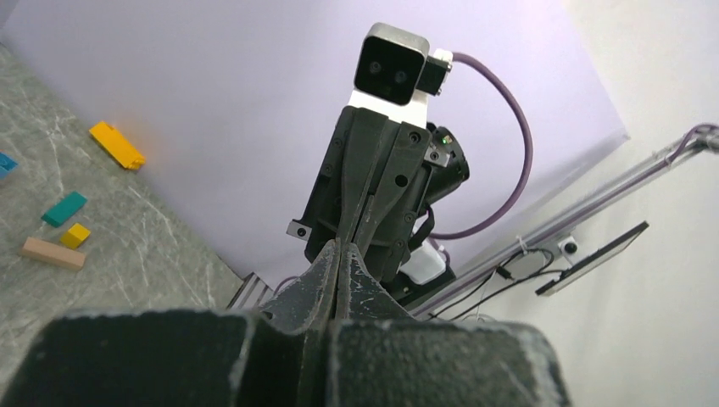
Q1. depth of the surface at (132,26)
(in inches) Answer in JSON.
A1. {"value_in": 27.8}

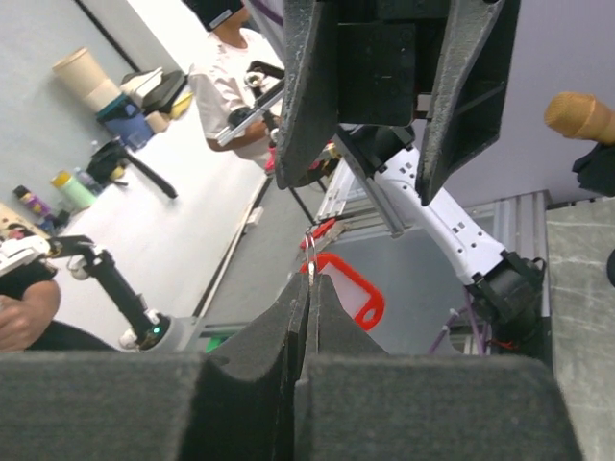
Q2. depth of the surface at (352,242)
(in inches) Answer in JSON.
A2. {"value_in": 39.0}

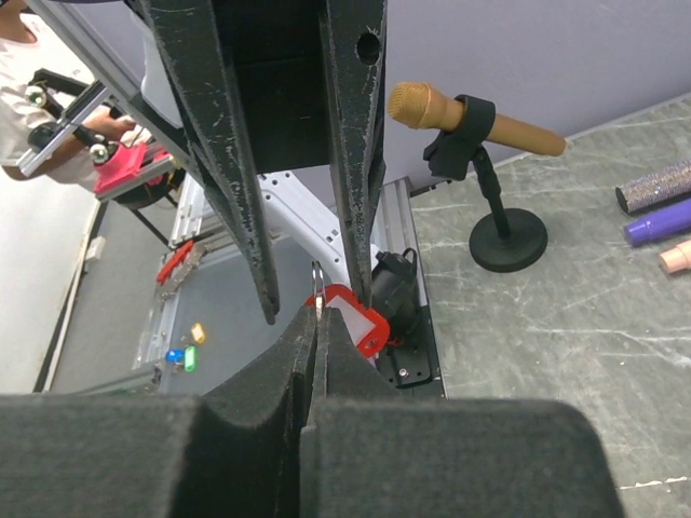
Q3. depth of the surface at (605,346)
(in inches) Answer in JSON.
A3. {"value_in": 21.9}

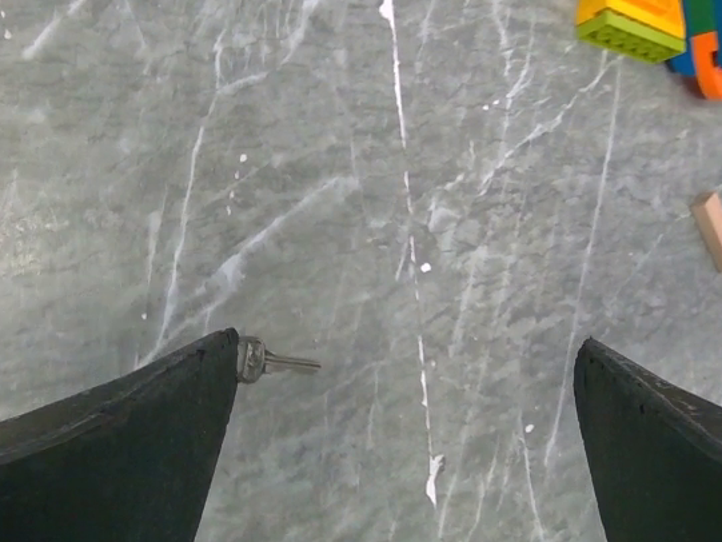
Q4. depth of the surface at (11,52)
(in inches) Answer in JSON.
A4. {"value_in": 10.8}

